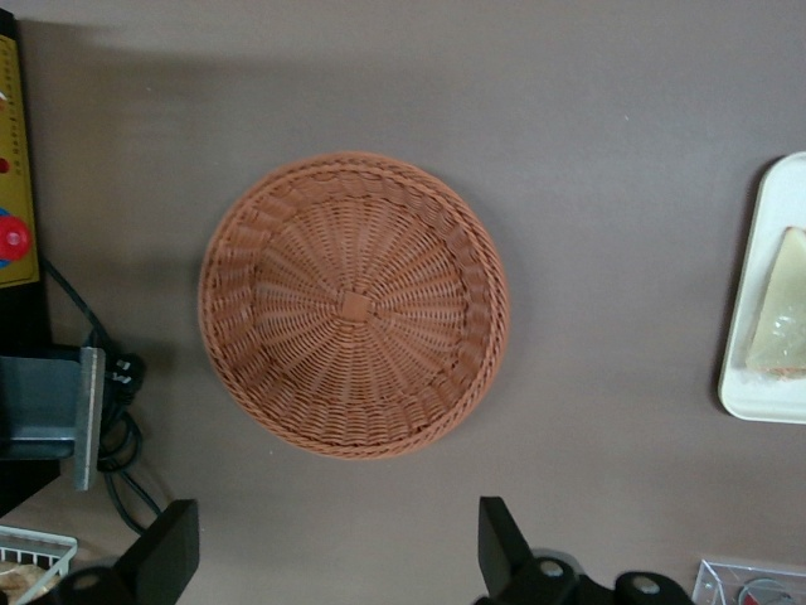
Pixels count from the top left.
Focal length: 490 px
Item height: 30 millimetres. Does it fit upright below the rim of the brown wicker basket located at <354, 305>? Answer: yep
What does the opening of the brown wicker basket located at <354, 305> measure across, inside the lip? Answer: 273 millimetres
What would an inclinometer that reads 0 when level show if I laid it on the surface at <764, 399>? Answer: 0 deg
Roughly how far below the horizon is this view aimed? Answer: 79 deg
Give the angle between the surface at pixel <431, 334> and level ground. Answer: 1 deg
